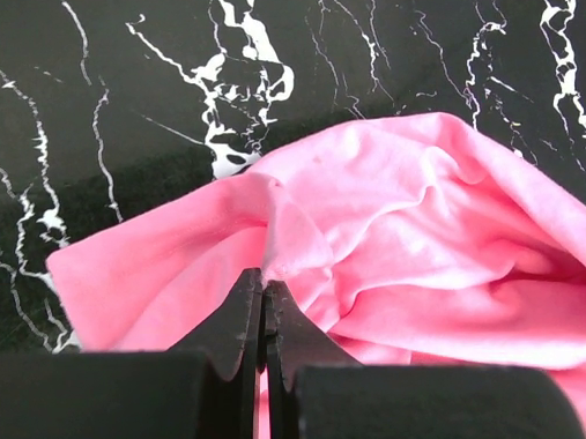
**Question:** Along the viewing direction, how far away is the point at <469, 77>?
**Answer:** 27.3 cm.

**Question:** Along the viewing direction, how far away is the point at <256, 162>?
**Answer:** 23.5 cm.

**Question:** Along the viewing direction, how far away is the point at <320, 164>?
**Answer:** 22.4 cm.

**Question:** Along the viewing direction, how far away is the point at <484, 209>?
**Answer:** 22.9 cm.

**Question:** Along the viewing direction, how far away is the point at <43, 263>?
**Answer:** 20.4 cm.

